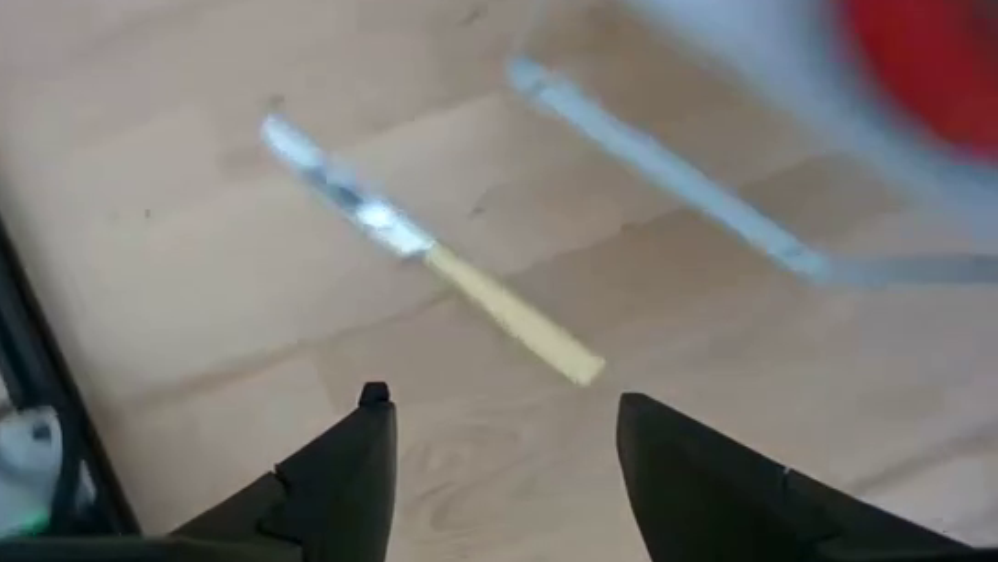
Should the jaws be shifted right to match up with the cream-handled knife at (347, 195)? no
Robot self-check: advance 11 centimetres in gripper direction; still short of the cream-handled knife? yes
